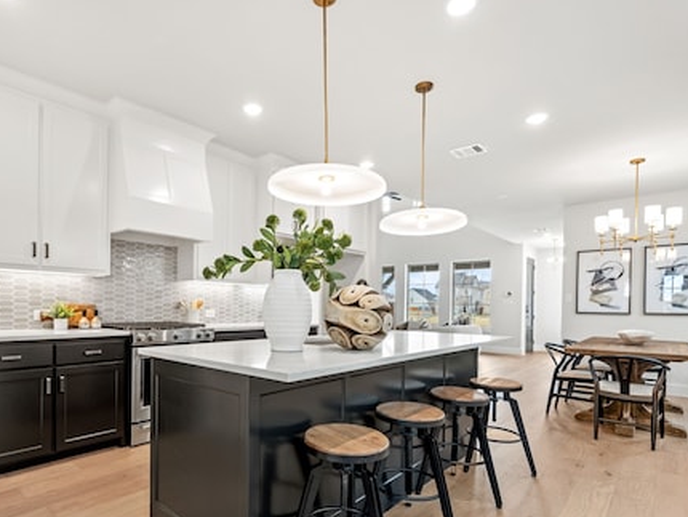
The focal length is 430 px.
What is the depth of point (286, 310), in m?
1.960
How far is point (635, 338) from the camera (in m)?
4.359
